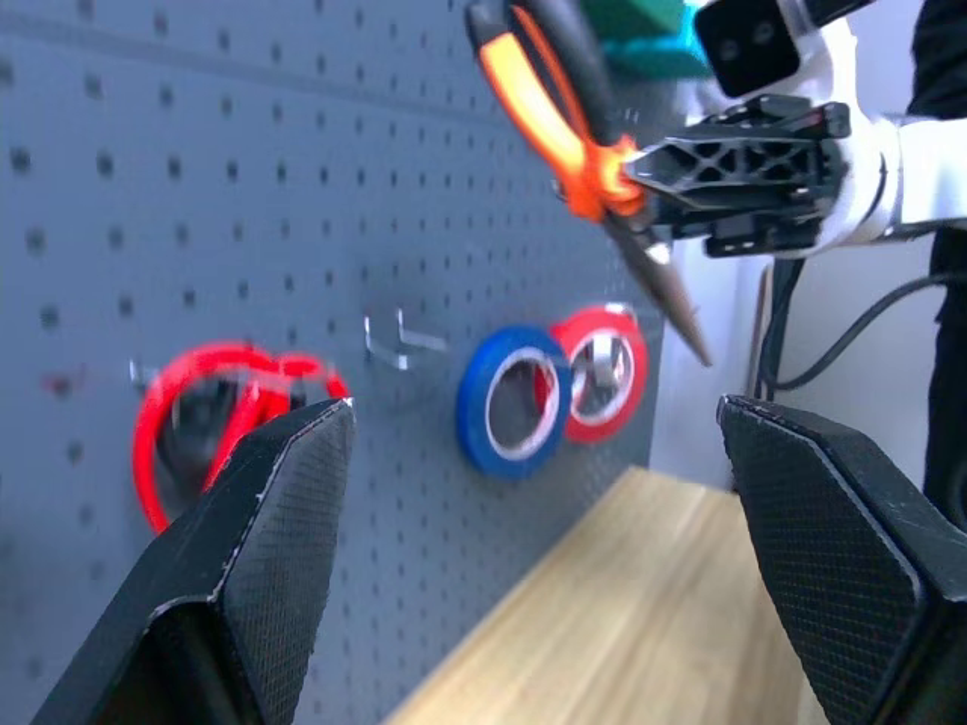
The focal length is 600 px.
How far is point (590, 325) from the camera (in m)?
0.505
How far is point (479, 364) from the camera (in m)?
0.397
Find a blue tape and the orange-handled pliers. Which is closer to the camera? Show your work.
Blue tape: pixel (511, 346), depth ≈ 41.3 cm
Orange-handled pliers: pixel (585, 150), depth ≈ 19.9 cm
Compare the depths: 19.9 < 41.3
Closer to the camera: orange-handled pliers
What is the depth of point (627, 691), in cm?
42.3
